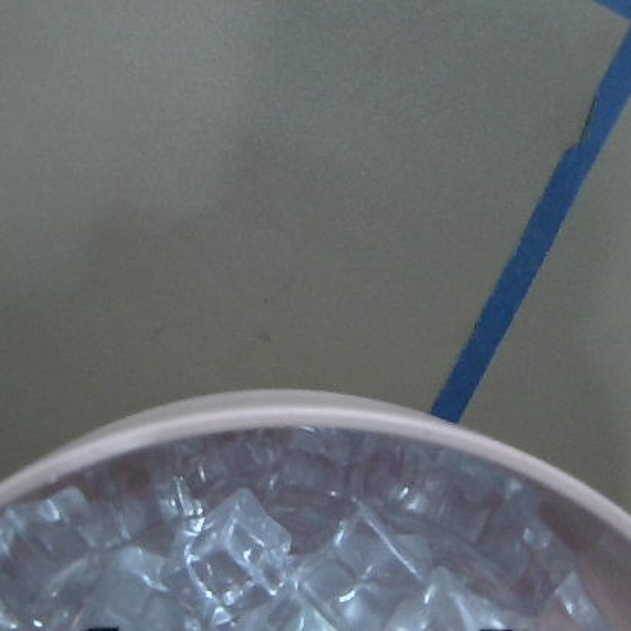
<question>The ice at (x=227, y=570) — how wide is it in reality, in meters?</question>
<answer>0.030 m</answer>
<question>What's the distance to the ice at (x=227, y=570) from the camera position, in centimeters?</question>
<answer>Looks like 17.4 cm.</answer>
